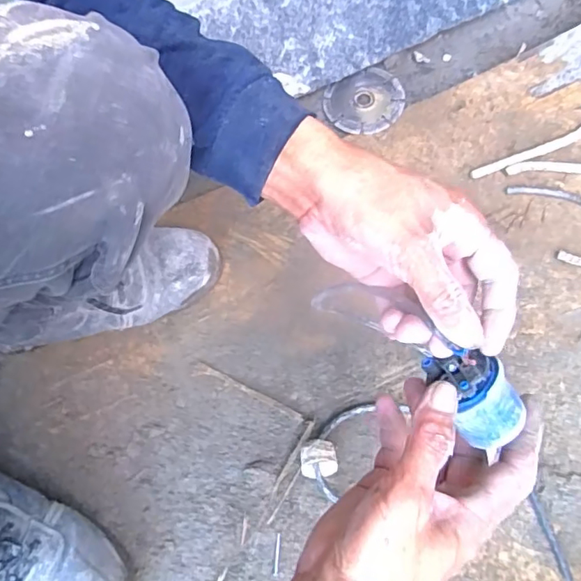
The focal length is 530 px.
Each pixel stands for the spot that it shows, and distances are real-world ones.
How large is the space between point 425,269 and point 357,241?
4.0cm

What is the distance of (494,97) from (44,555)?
29.02 inches

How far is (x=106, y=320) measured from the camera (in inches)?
22.68

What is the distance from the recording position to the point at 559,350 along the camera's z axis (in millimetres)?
572

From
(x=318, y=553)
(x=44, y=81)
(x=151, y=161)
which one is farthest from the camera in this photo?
(x=318, y=553)

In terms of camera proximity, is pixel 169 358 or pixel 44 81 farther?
pixel 169 358

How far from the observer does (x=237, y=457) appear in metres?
0.57

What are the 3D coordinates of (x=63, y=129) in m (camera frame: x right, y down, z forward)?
(-0.088, -0.063, 0.204)

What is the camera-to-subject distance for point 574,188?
639mm

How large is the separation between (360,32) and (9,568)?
0.72 metres

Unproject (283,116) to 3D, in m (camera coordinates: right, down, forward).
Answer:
(-0.004, -0.099, 0.295)

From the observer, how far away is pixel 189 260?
1.928 feet

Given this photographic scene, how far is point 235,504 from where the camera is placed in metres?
0.56

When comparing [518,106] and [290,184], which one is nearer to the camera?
[290,184]

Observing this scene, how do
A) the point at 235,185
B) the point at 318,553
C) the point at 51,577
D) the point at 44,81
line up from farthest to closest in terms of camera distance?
1. the point at 51,577
2. the point at 235,185
3. the point at 318,553
4. the point at 44,81

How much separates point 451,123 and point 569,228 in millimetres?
202

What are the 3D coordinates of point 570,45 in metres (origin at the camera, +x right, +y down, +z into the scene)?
(0.377, -0.329, 0.690)

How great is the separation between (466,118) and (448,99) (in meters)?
0.04

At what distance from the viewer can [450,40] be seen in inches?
29.28

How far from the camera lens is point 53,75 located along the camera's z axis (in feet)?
0.67

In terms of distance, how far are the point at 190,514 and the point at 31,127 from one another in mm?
470

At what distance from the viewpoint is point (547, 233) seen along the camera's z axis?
0.62 meters

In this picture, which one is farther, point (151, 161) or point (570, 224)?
point (570, 224)
